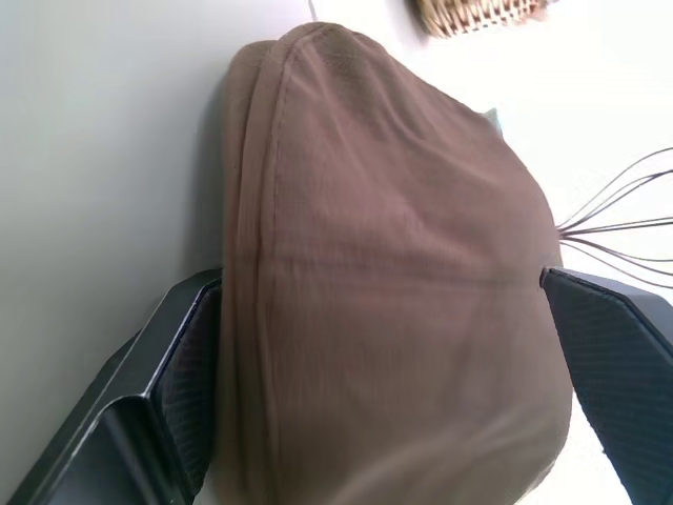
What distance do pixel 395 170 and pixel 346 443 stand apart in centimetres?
7.5

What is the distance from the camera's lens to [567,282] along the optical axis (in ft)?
0.310

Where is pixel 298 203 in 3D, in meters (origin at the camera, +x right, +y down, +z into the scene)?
(-0.007, -0.010, 0.084)

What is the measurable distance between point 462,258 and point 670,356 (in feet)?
0.222

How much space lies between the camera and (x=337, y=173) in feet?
0.313

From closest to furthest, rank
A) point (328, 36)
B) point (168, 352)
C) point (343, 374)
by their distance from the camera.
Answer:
point (168, 352) < point (343, 374) < point (328, 36)

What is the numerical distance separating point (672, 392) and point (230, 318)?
0.239 ft

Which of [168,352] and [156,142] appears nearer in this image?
[168,352]

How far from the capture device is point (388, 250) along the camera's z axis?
10.2cm

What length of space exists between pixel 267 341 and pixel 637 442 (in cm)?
6.5

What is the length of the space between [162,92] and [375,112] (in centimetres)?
6.0

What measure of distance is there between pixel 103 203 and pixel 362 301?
0.057 m

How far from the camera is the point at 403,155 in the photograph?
5.02 inches

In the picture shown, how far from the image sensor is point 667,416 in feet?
0.208

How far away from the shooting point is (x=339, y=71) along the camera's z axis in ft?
0.375

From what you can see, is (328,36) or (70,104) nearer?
(70,104)

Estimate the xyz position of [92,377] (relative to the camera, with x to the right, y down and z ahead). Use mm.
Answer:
(-45, 24, 77)

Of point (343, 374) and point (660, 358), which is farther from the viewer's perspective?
point (343, 374)

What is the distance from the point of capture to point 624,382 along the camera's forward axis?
73 mm

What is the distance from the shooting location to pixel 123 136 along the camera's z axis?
8.6cm

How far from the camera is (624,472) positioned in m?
0.070

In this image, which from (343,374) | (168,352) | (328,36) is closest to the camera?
(168,352)

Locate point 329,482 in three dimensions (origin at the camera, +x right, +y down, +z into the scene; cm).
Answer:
(0.0, 4.5, 8.0)
